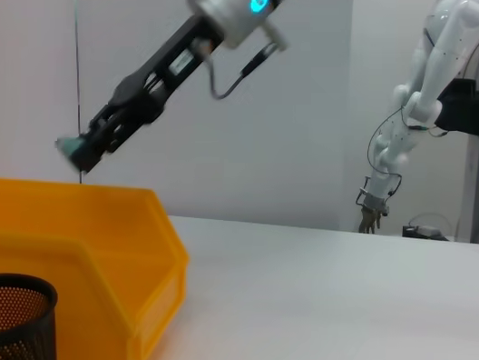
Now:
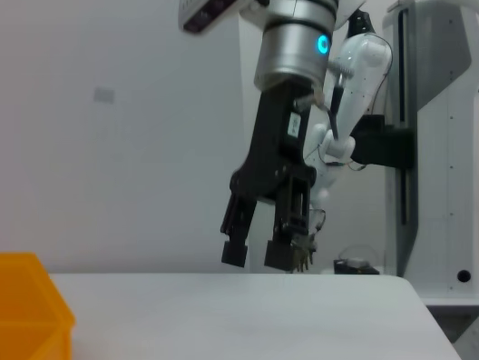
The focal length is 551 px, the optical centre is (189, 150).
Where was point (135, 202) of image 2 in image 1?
[228, 151]
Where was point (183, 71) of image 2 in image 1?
[289, 20]
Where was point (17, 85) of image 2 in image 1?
[120, 27]
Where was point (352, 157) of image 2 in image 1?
[436, 122]
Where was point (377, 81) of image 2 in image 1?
[474, 43]
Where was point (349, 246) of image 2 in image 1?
[420, 214]
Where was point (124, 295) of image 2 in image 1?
[217, 241]
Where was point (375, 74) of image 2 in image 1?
[472, 35]
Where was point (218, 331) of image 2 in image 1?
[317, 283]
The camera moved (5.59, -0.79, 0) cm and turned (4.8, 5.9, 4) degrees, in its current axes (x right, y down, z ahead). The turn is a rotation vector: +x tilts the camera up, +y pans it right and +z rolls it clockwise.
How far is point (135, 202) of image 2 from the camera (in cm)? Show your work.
Same point in image 1: (228, 151)
Lens distortion: small
Without the rotation = (228, 151) rotated by (-4.8, -5.9, -4) degrees = (173, 196)
Shift in x = 173 - 135 = 38 px
Pixels from centre = 173 - 189 = -16 px
Depth = (focal length * move right - pixels from centre * move ahead) / shift = (551 * 5.59 - (-16) * 0) / 38 = (3080.09 - 0) / 38 = 3080.09 / 38 = 81.1 cm
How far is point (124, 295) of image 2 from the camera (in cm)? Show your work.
Same point in image 1: (217, 241)
Lens distortion: small
Without the rotation = (217, 241) rotated by (-4.8, -5.9, -4) degrees = (168, 289)
Shift in x = 168 - 124 = 44 px
Pixels from centre = 168 - 189 = -21 px
Depth = (focal length * move right - pixels from centre * move ahead) / shift = (551 * 5.59 - (-21) * 0) / 44 = (3080.09 - 0) / 44 = 3080.09 / 44 = 70.0 cm
